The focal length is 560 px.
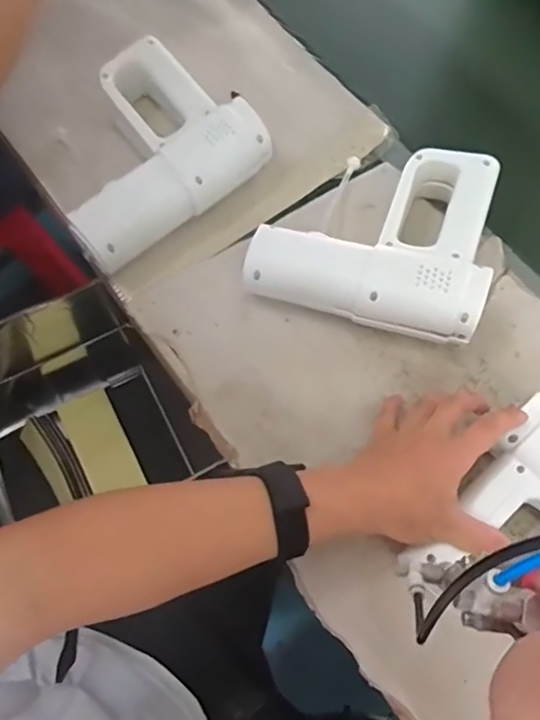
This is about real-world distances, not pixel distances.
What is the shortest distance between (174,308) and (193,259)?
60 millimetres

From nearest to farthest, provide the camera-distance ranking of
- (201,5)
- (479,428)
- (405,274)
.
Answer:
(479,428)
(405,274)
(201,5)

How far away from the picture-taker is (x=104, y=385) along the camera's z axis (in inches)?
51.30

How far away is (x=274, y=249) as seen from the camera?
1.655 feet

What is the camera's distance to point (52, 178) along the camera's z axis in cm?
66.0

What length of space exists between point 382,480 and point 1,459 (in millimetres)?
1036

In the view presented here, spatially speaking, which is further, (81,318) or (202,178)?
(81,318)

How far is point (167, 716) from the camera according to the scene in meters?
0.524

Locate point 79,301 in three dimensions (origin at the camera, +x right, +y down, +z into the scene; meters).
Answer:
(-0.324, -0.099, 0.955)

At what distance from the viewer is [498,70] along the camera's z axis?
2.493ft

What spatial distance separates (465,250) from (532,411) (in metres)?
0.155

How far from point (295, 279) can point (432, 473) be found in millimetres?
204

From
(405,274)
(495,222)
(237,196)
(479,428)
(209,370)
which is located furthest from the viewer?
(495,222)

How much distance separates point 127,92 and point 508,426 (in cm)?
52.3

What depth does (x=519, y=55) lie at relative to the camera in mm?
753

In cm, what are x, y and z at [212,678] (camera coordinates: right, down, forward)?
(-6.1, 33.9, 59.8)

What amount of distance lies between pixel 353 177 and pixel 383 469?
322 mm

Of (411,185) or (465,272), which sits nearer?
(465,272)

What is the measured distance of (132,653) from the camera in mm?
584

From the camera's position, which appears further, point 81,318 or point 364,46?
point 81,318

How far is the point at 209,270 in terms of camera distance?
56.0 cm

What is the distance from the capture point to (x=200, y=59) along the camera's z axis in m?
0.653

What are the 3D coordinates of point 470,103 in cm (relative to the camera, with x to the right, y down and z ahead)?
(27.4, -35.0, 76.8)
